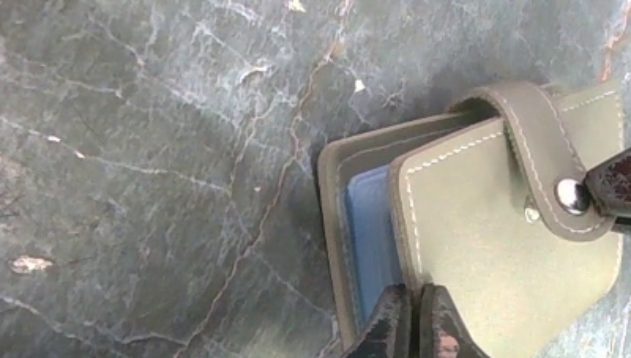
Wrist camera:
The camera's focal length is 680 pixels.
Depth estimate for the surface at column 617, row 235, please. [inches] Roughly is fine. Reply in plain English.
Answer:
The depth of the surface at column 617, row 235 is 8 in.
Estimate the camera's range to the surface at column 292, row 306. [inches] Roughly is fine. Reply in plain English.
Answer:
The surface at column 292, row 306 lies at roughly 6 in from the camera.
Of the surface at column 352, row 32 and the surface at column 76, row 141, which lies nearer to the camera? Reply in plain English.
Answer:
In the comparison between the surface at column 352, row 32 and the surface at column 76, row 141, the closer to the camera is the surface at column 76, row 141.
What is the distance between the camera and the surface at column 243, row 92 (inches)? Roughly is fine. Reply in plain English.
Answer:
From the viewpoint of this photo, the surface at column 243, row 92 is 6 in away.
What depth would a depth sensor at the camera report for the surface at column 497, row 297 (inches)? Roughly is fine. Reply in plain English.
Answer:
The distance between the lens and the surface at column 497, row 297 is 6 in.
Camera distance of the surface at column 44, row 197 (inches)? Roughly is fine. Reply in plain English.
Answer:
Seen from the camera, the surface at column 44, row 197 lies at a depth of 5 in.
